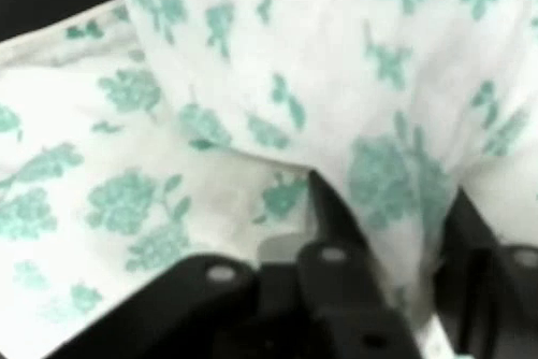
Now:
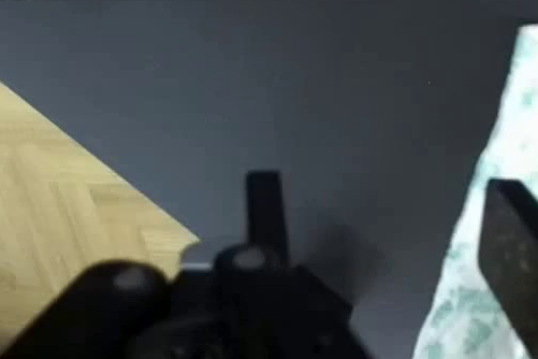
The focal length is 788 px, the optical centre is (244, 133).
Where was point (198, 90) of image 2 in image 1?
out of view
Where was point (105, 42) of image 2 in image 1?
out of view
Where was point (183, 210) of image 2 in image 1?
out of view
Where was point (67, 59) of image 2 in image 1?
out of view
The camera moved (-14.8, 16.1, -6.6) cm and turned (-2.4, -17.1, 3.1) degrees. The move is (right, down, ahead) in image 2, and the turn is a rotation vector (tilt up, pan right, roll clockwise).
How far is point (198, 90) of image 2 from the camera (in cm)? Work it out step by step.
In image 1: out of view, so can't triangulate
Depth by eye ≈ 45.1 cm
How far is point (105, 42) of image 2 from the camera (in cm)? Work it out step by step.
In image 1: out of view, so can't triangulate
Depth by eye ≈ 45.6 cm
